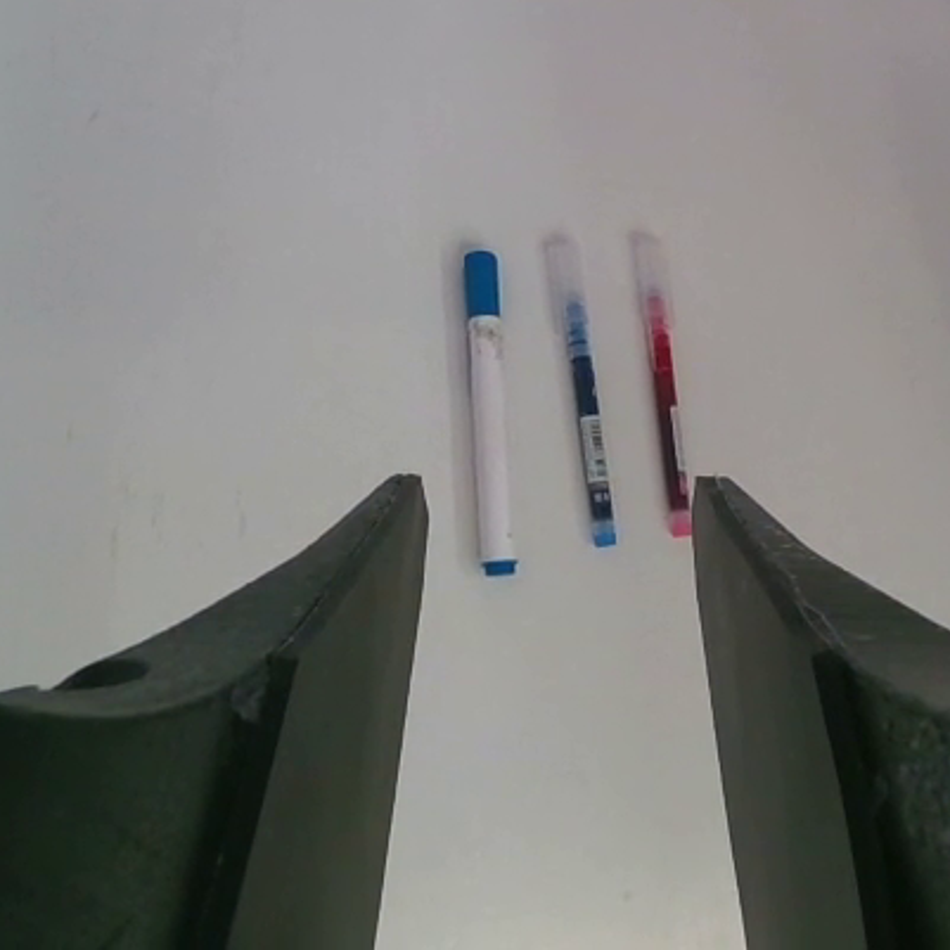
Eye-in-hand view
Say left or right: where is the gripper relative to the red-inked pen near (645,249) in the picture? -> left
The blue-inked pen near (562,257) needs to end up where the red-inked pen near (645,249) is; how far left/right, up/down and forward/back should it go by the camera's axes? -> right: 4.0 cm, up: 0.5 cm, forward: 1.1 cm
